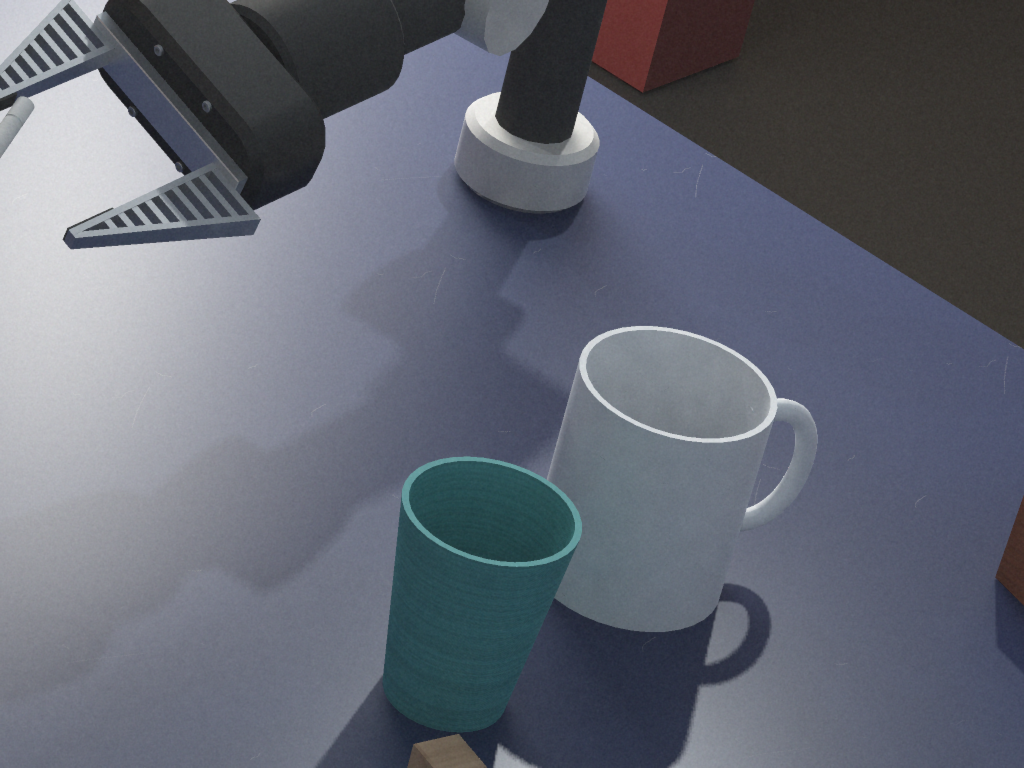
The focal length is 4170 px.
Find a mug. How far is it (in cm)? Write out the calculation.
Pixel: (664, 482)
Edges: (636, 630), (715, 341)
Span in the image = sqrt((715 - 636)**2 + (630 - 341)**2) = 300 px
Physical span ~ 13.3 cm
Depth = focal length * physical span / span in the image = 4170 * 13.3 / 300 = 184.9 cm
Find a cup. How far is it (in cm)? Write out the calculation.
Pixel: (471, 587)
Edges: (468, 731), (497, 460)
Span in the image = sqrt((497 - 468)**2 + (731 - 460)**2) = 273 px
Physical span ~ 11.4 cm
Depth = focal length * physical span / span in the image = 4170 * 11.4 / 273 = 174.1 cm
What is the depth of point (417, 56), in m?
2.230
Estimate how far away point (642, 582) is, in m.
1.820
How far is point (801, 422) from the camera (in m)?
1.853
